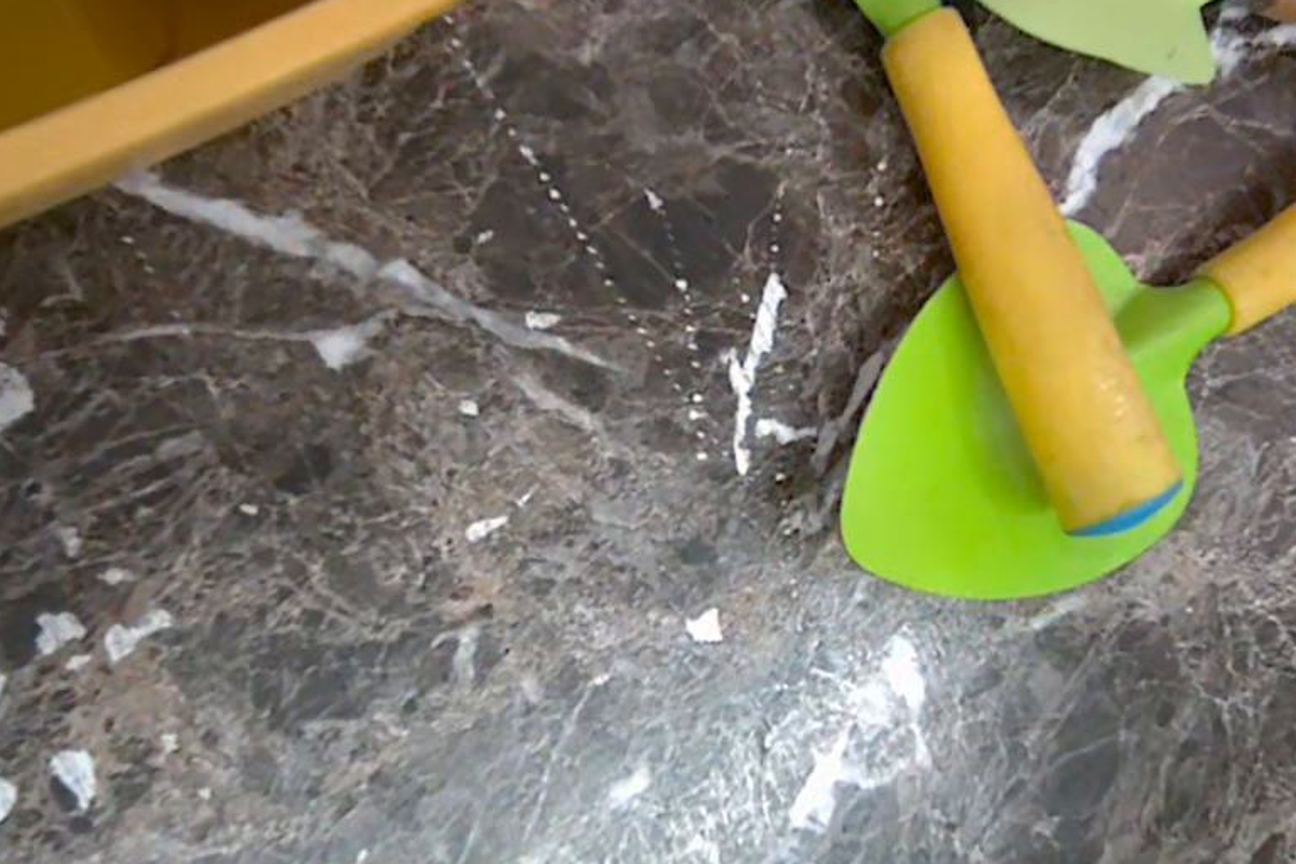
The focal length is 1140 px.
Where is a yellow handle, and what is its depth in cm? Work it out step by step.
Position in the image: (1057, 351)
Edges: (908, 24), (1130, 518)
Apparent size = √((1130 − 908)² + (518 − 24)²) = 542 px
Real size ≈ 10.0 cm
Distance from the camera = focal length × real size / apparent size = 1140 × 10.0 / 542 = 21.0 cm
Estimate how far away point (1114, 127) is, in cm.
26.1
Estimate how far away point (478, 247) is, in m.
0.20
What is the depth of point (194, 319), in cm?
18.6
